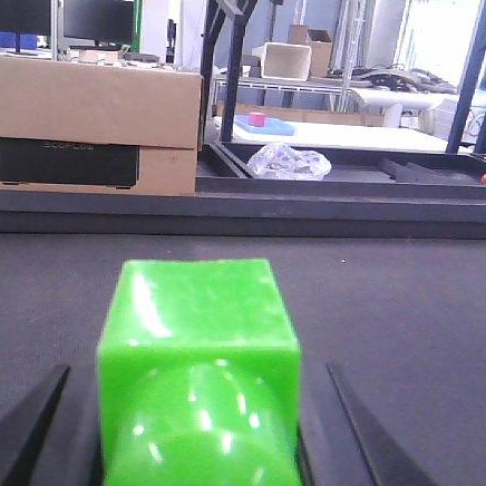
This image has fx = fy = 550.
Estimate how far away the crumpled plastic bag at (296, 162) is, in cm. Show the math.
Real size: about 25.7 cm
Edges: (249, 160), (331, 165)
Apparent size = sqrt((331 - 249)^2 + (165 - 160)^2) = 82 px
Depth = focal length * real size / apparent size = 550 * 25.7 / 82 = 172.4 cm
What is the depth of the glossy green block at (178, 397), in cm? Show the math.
Real size: about 3.2 cm
Edges: (99, 398), (298, 396)
Apparent size = sqrt((298 - 99)^2 + (398 - 396)^2) = 199 px
Depth = focal length * real size / apparent size = 550 * 3.2 / 199 = 8.8 cm
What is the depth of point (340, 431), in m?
0.090
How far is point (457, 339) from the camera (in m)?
0.755
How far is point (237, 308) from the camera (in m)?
0.098
